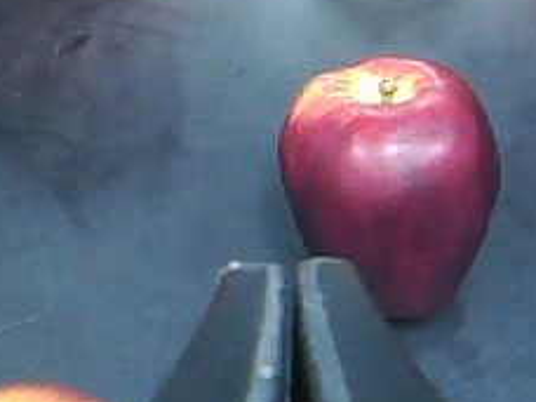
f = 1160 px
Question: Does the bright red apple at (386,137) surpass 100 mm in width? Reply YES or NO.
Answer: NO

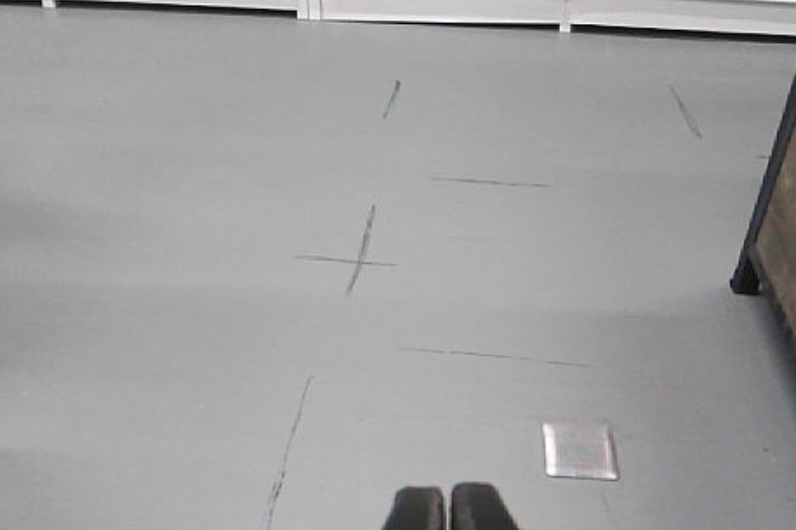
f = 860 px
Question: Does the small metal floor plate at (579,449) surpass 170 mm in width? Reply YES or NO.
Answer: NO

